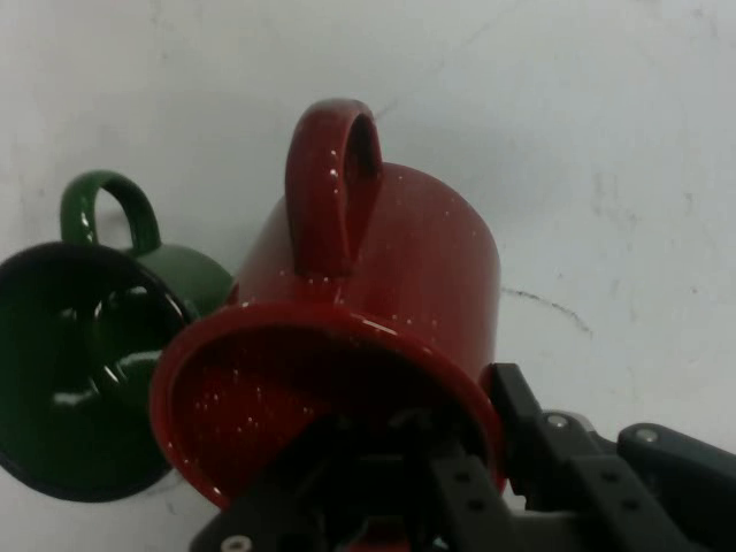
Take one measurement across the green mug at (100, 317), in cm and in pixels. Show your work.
True span ≈ 12.3 cm
Edge pixels: (43, 492), (142, 193)
Span in pixels = √((142 − 43)² + (492 − 193)²) = 315 px
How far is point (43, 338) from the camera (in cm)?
28.5
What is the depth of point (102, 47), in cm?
30.9
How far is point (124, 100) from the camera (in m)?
0.311
